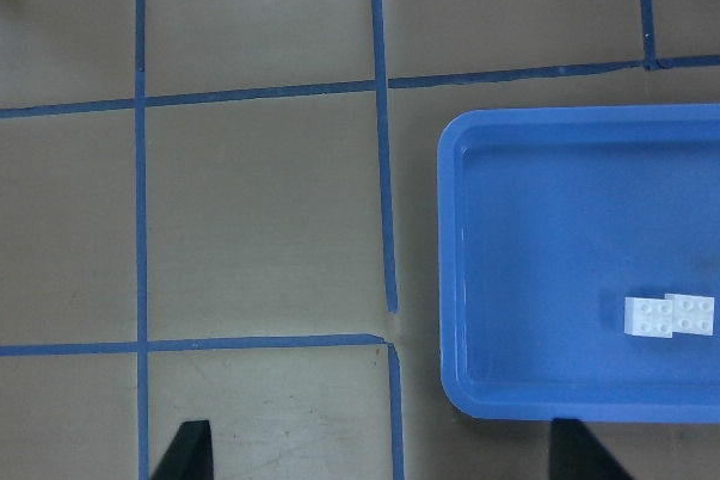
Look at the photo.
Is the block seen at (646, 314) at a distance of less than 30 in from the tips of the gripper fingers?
Yes
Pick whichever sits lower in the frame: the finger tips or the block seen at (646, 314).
The finger tips
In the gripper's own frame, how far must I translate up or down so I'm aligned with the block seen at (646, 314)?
Down by 2.0 in
